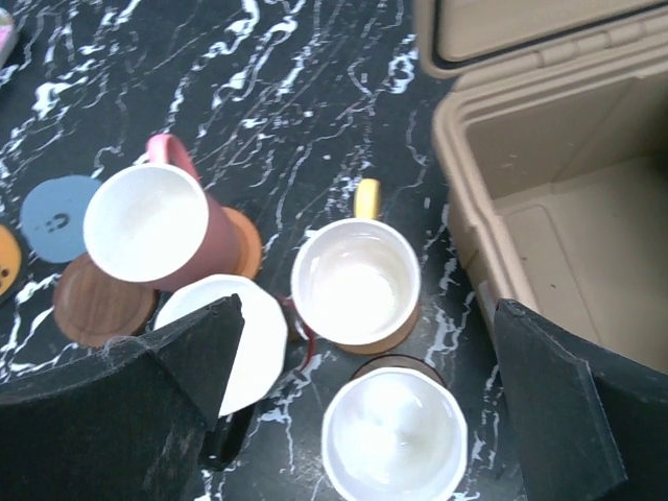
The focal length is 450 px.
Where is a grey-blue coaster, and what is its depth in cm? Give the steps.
Pixel: (56, 200)
Opposite edges: (45, 260), (65, 177)
Apparent size = √((65 − 45)² + (260 − 177)²) = 85 px
Physical size ≈ 7.9 cm
Depth = focal length × physical size ÷ apparent size = 450 × 7.9 ÷ 85 = 41.8 cm
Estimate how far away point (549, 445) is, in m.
0.100
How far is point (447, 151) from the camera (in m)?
0.236
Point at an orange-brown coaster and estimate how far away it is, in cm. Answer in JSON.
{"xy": [102, 305], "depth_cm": 38.9}
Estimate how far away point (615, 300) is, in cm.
38.3
